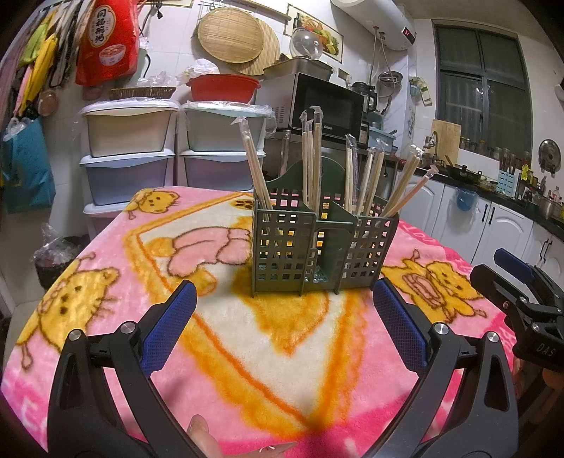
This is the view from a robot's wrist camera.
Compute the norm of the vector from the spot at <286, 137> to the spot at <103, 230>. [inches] I get 27.9 inches.
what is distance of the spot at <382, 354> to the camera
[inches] 6.9 inches from the camera.
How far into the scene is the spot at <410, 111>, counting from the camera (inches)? 66.2 inches, roughly.
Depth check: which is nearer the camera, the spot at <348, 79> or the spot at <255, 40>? Going with the spot at <255, 40>.
